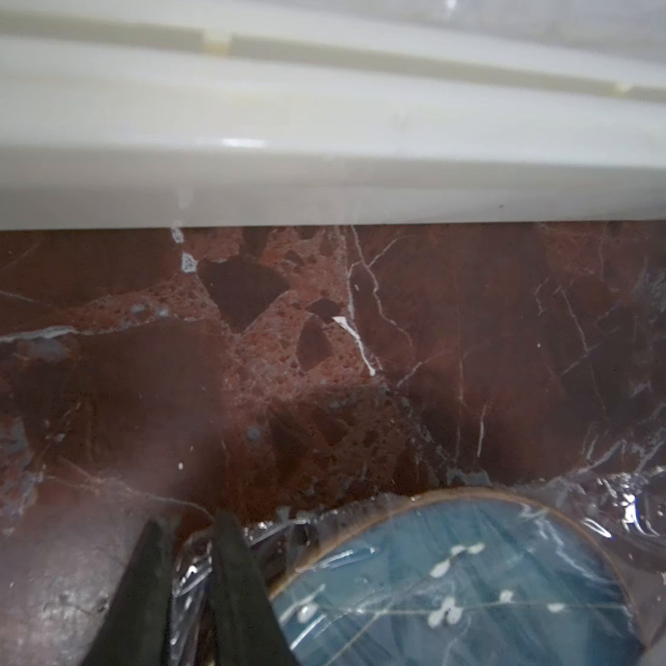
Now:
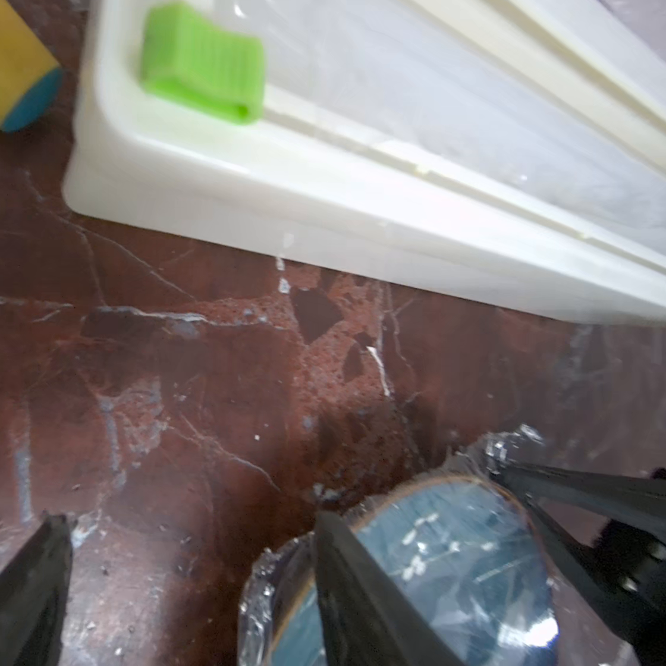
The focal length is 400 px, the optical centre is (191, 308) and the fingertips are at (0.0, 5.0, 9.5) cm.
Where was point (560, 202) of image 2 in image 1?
[562, 36]
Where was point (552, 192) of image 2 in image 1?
[539, 19]
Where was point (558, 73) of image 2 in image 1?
out of view
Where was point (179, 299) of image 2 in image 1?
[31, 312]
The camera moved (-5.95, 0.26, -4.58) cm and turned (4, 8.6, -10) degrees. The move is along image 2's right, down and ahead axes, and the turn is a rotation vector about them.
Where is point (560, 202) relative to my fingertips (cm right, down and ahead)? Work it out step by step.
Match in image 1: (562, 36)
Lens distortion: small
Without the rotation = (562, 36) rotated by (-4, -8.6, 10) degrees = (485, 156)
Parallax in x = 485 - 560 = -75 px
Pixels from centre = 485 - 191 = 294 px
Depth = (focal length × move right - pixels from centre × move ahead) / parallax = (400 × (-5.95) - 294 × (-4.58)) / (-75) = (-2380 - (-1346.52)) / (-75) = -1033.48 / (-75) = 13.8 cm
Right of the camera ≈ 12.8 cm
Down from the camera ≈ -3.4 cm
Offset = (right, down, depth) - fingertips = (12.8, -3.4, 13.8) - (0.0, 5.0, 9.5) = (12.8, -8.4, 4.3) cm
Would closing now pinch that exact spot? no
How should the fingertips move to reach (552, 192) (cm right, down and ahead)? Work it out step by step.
Match in image 1: (539, 19)
Lens distortion: small
Without the rotation = (539, 19) rotated by (-4, -8.6, 10) degrees = (469, 137)
Parallax in x = 469 - 552 = -83 px
Pixels from centre = 469 - 191 = 278 px
Depth = (focal length × move right - pixels from centre × move ahead) / parallax = (400 × (-5.95) - 278 × (-4.58)) / (-83) = (-2380 - (-1273.24)) / (-83) = -1106.76 / (-83) = 13.3 cm
Right of the camera ≈ 12.0 cm
Down from the camera ≈ -3.6 cm
Offset = (right, down, depth) - fingertips = (12.0, -3.6, 13.3) - (0.0, 5.0, 9.5) = (12.0, -8.6, 3.8) cm
Would closing now pinch that exact spot? no
